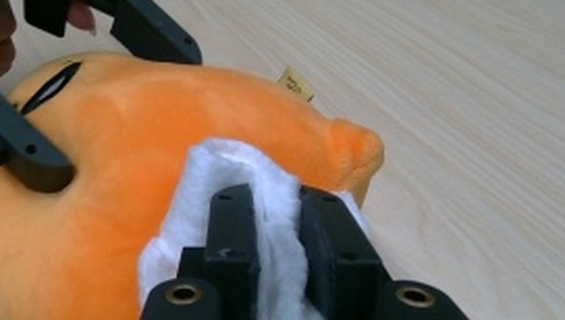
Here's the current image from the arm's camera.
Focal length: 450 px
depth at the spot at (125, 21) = 17.7 cm
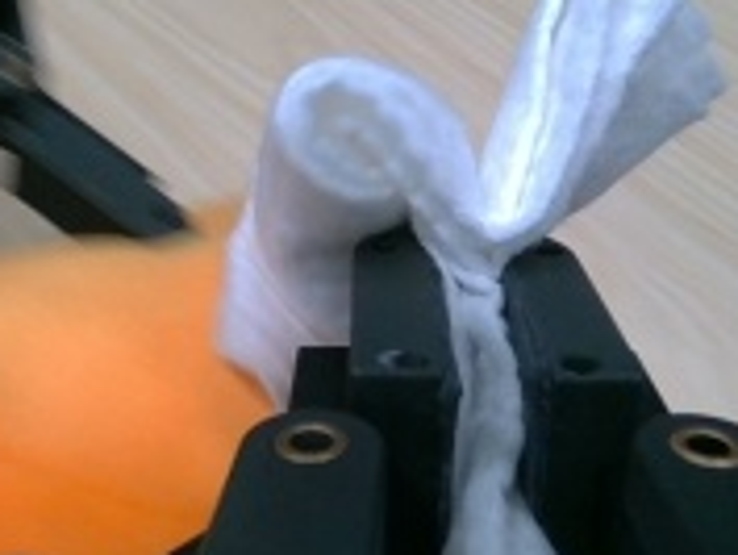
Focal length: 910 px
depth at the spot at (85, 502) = 9.8 cm
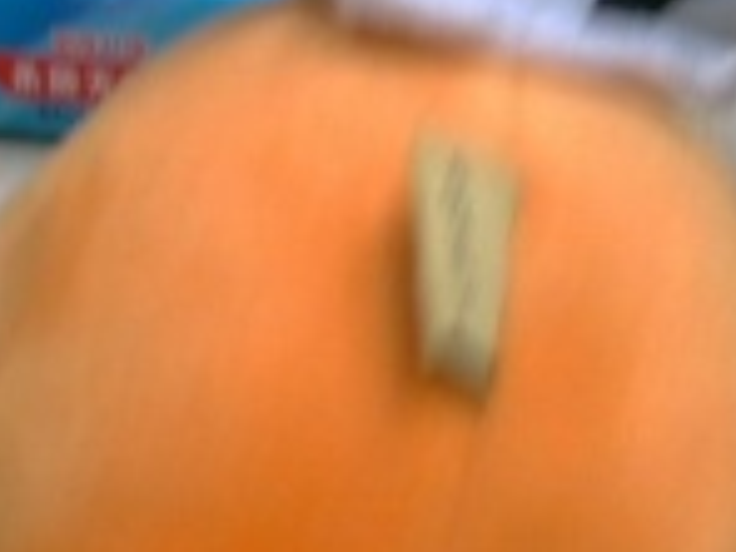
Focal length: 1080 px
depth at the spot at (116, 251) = 9.2 cm
